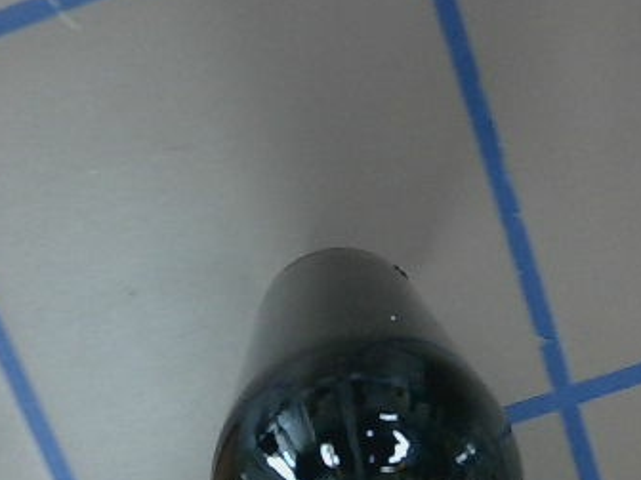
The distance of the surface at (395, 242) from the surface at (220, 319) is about 9.2 cm.
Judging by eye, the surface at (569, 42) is 40.0 cm from the camera.
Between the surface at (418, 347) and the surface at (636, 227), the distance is 24.1 cm.
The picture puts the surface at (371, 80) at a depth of 40.4 cm.
